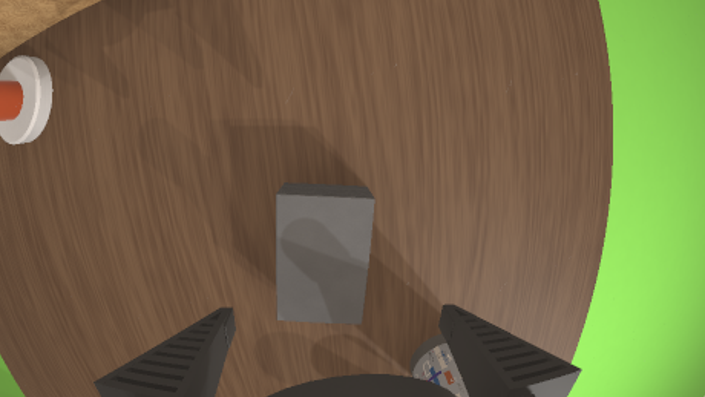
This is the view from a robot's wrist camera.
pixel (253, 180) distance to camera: 23.9 centimetres.
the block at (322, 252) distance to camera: 21.1 centimetres.
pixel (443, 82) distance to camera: 23.3 centimetres.
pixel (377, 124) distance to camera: 23.7 centimetres.
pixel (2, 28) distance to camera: 13.9 centimetres.
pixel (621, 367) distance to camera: 130.6 centimetres.
